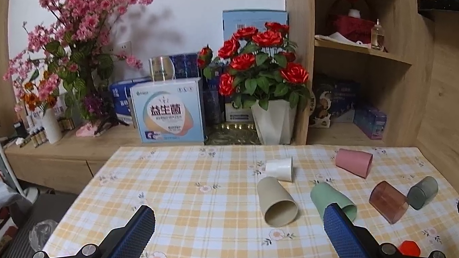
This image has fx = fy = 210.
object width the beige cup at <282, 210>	2.5 inches
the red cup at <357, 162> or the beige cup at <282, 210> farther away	the red cup
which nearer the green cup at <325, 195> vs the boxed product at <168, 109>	the green cup
